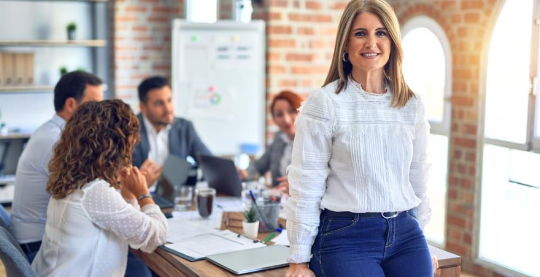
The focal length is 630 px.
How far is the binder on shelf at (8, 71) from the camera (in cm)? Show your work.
Edges: (7, 51), (7, 86)
True size: about 30.7 cm
Size in the image = 86 - 51 = 35 px
Distance = focal length * true size / size in the image = 630 * 30.7 / 35 = 552.6 cm
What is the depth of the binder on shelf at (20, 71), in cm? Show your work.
Edges: (20, 52), (20, 85)
True size: about 30.1 cm
Size in the image = 85 - 52 = 33 px
Distance = focal length * true size / size in the image = 630 * 30.1 / 33 = 574.6 cm
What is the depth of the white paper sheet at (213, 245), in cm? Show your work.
Edges: (161, 247), (265, 245)
True size: about 37.1 cm
Size in the image = sqrt((265 - 161)^2 + (247 - 245)^2) = 104 px
Distance = focal length * true size / size in the image = 630 * 37.1 / 104 = 224.7 cm
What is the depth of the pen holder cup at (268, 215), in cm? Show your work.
Edges: (268, 202), (268, 232)
True size: about 11.3 cm
Size in the image = 232 - 202 = 30 px
Distance = focal length * true size / size in the image = 630 * 11.3 / 30 = 237.3 cm
